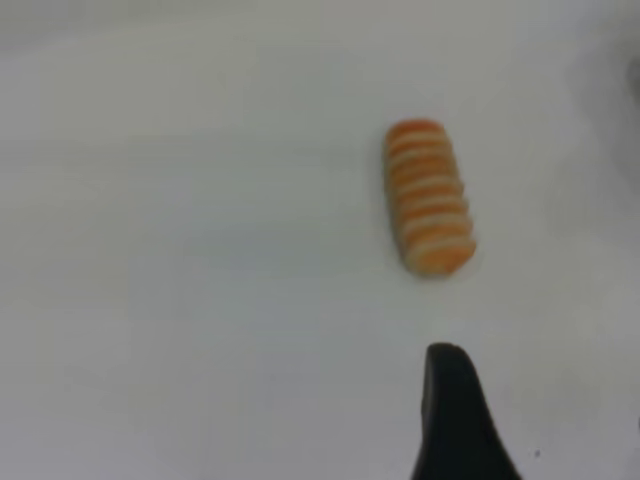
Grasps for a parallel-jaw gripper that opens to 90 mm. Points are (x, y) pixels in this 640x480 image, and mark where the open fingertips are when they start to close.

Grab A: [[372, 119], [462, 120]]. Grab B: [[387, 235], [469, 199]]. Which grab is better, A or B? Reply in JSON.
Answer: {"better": "B", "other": "misses"}

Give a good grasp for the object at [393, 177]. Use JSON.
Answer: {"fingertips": [[379, 203], [470, 197]]}

